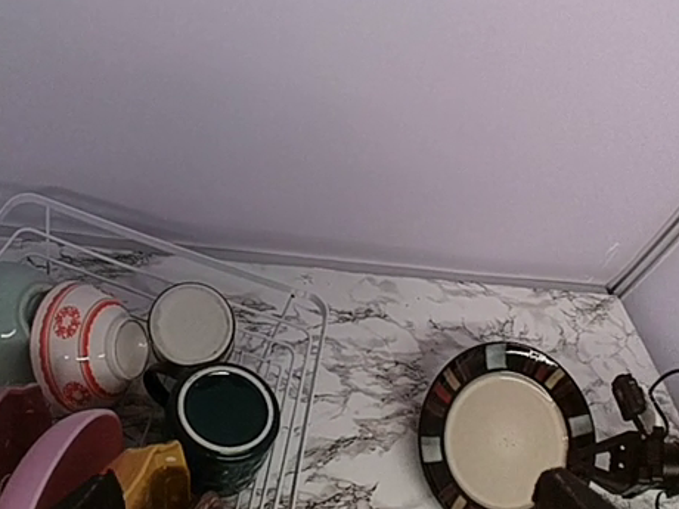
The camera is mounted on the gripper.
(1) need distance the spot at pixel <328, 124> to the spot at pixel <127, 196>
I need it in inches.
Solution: around 9.2 in
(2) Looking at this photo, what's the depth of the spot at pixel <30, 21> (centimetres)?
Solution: around 34.9 cm
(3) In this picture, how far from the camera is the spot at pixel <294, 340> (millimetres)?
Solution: around 538 mm
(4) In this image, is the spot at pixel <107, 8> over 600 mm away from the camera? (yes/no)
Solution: no
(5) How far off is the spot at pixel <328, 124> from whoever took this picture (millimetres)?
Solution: around 504 mm
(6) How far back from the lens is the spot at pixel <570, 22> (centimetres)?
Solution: around 45.6 cm
